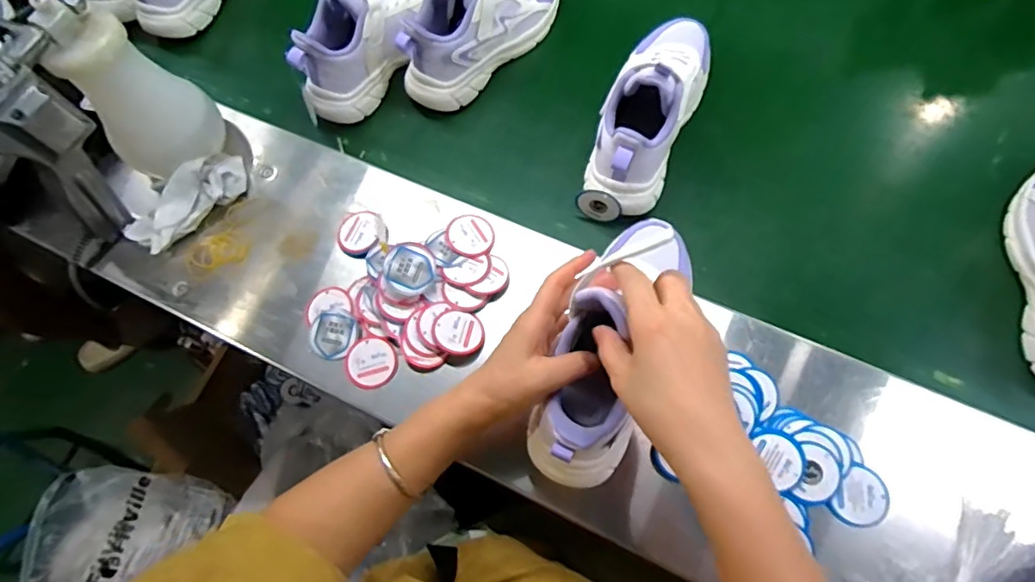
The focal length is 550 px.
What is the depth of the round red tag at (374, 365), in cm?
53.2
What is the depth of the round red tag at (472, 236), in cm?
56.9
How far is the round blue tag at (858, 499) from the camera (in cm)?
46.0
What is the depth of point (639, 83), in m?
0.53
